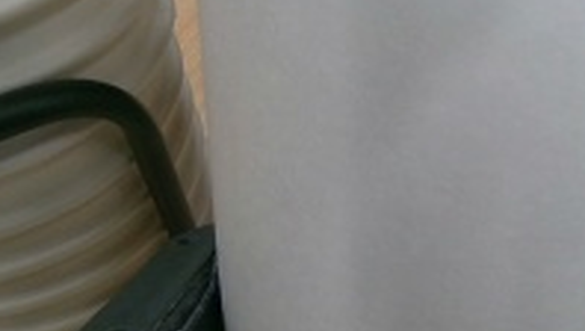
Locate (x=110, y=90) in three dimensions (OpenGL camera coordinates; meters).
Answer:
(-0.030, 0.012, -0.117)

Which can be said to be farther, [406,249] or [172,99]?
[172,99]

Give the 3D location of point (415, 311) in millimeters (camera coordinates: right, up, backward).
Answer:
(12, -14, -59)

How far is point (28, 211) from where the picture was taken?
0.127 meters

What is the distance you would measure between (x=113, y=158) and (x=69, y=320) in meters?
0.045

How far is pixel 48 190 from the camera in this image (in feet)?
0.414

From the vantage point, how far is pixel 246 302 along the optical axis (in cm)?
7.3

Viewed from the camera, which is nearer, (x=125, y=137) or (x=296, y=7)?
(x=296, y=7)

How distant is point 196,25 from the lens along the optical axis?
1.078 ft

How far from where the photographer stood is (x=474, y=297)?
0.187ft

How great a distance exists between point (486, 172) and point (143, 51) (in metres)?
0.092

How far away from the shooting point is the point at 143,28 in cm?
12.9

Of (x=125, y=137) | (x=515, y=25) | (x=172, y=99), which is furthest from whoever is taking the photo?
(x=172, y=99)

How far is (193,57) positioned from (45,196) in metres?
0.194

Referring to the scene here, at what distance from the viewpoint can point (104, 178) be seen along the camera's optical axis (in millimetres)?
132

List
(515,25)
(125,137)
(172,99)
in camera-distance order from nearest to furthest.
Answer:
(515,25) < (125,137) < (172,99)

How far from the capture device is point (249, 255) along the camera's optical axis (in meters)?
0.070

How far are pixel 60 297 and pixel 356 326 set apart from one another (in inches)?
3.93

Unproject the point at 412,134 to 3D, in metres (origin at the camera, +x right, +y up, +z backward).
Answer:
(0.010, 0.003, -0.054)

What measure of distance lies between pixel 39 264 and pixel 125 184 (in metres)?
0.023

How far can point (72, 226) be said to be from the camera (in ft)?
0.443
